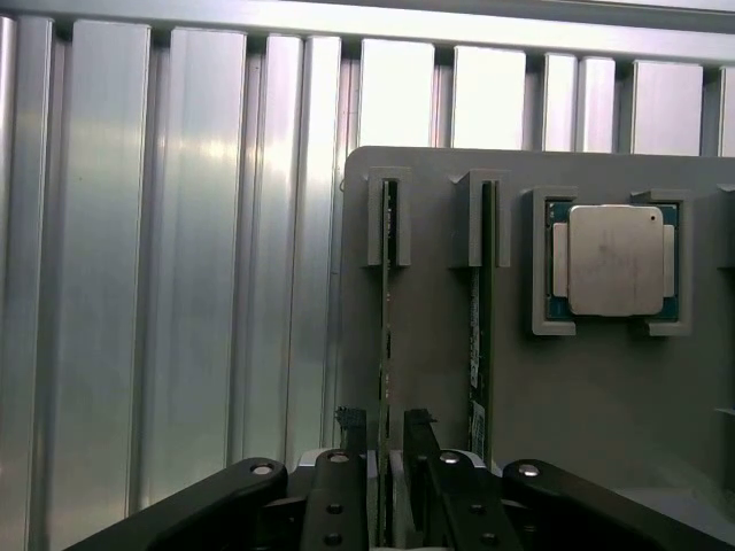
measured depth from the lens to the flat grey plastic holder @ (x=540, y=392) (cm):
19
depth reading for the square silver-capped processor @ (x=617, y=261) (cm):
17
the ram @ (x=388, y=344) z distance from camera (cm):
17
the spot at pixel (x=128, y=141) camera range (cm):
19
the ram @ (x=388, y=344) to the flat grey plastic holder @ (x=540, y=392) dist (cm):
7
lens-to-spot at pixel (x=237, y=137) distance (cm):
19
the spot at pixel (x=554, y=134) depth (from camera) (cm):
19
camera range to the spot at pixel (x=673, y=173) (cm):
19
